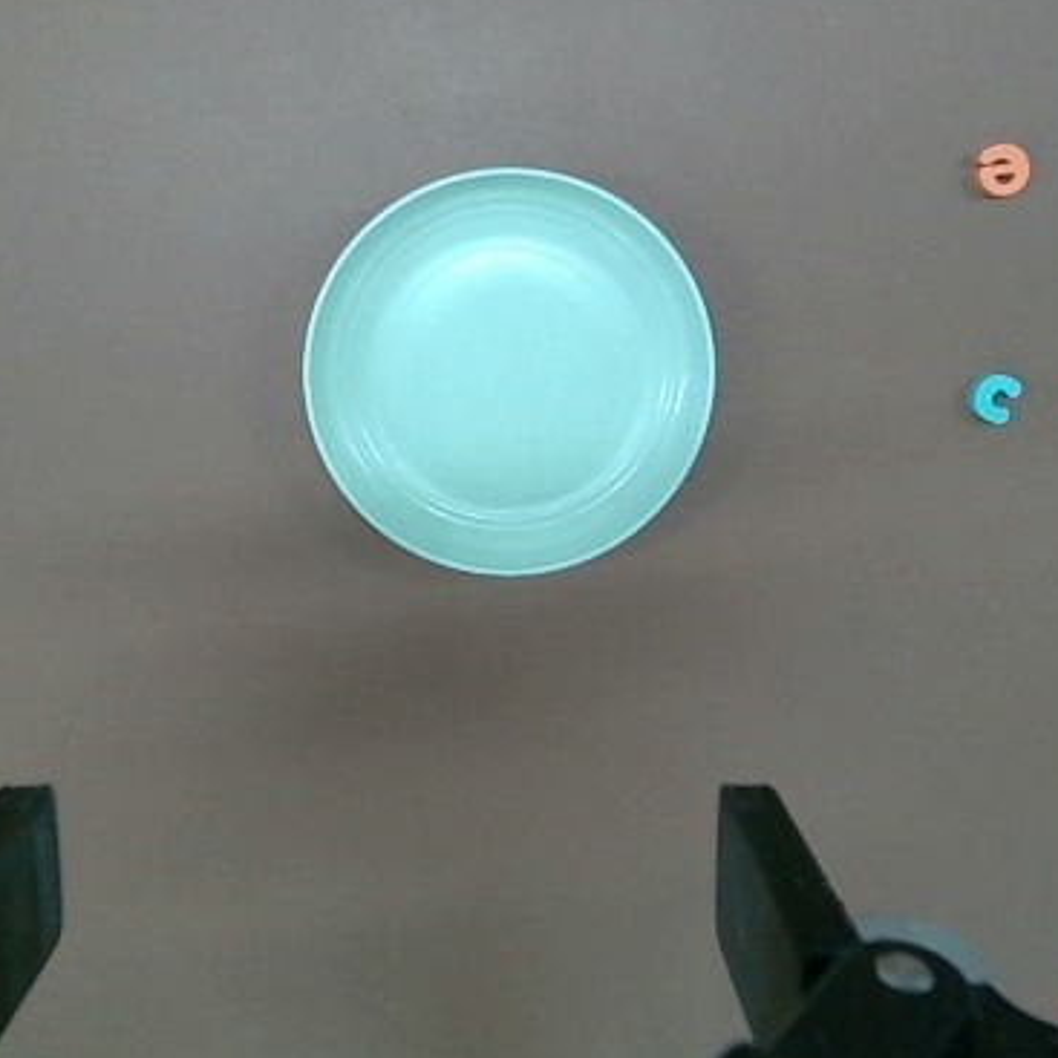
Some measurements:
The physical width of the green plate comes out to 20 cm.
